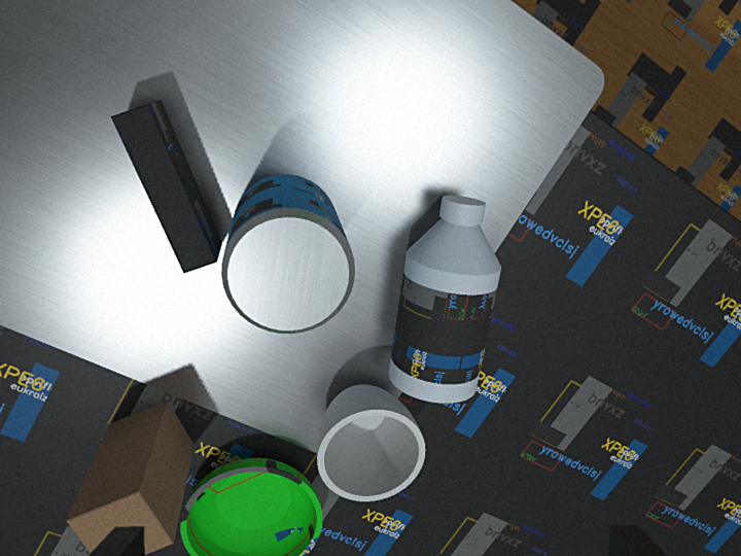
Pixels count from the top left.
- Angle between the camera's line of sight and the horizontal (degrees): 68
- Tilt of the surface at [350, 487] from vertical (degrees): 3
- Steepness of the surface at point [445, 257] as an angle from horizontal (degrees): 47
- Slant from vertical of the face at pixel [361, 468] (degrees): 12
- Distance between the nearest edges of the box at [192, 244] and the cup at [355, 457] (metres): 0.139
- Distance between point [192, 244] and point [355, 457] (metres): 0.219
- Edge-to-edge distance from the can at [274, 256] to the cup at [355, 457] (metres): 0.093
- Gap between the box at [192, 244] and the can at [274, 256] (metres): 0.010
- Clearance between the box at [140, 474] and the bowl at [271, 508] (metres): 0.018
